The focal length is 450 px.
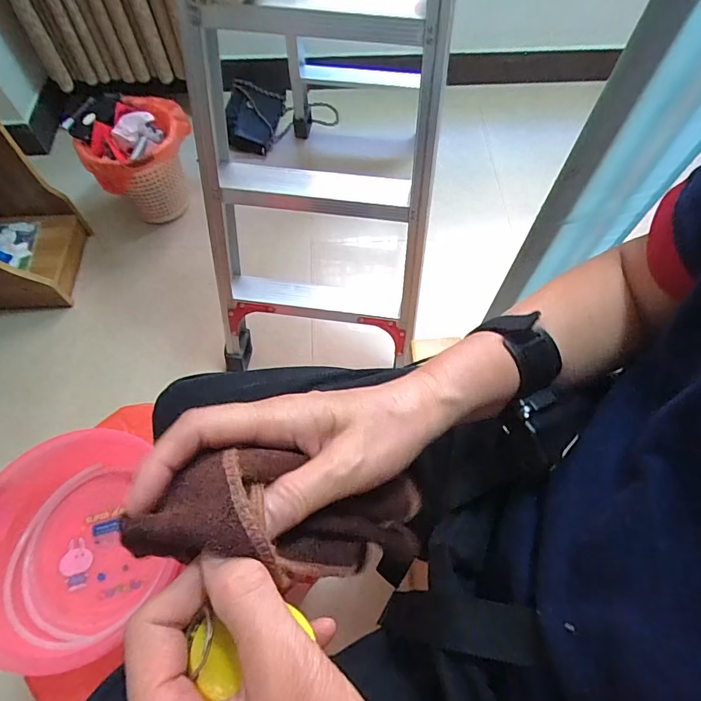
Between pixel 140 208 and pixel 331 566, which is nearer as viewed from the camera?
pixel 331 566

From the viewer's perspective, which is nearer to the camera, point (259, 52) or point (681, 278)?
point (681, 278)

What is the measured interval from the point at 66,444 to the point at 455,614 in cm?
43.2

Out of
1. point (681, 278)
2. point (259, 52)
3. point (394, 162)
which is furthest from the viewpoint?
point (394, 162)

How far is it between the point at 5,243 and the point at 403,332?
93.5 centimetres

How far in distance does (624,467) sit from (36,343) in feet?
3.777

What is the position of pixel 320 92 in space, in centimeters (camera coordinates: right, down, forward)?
(-8.1, -69.4, 120.9)

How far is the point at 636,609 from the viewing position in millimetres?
222

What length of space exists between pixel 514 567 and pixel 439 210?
1181mm

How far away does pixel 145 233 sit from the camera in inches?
46.33

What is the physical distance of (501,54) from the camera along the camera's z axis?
1.301 m

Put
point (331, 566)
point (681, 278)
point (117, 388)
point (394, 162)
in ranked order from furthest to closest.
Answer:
point (394, 162)
point (117, 388)
point (681, 278)
point (331, 566)

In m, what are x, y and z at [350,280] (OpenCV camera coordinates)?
(-0.001, -0.206, 1.330)

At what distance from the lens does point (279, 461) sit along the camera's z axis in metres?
0.209

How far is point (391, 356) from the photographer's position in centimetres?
121.1

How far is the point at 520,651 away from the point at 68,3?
141.8 cm

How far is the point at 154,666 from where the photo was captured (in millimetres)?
161

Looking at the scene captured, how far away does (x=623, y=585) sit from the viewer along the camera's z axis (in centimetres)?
23.1

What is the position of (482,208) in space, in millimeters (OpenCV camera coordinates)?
(393, -421, 1336)

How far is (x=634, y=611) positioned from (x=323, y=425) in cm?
17.9

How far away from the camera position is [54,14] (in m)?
1.029

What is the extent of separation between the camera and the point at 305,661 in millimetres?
156

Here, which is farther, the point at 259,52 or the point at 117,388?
the point at 259,52
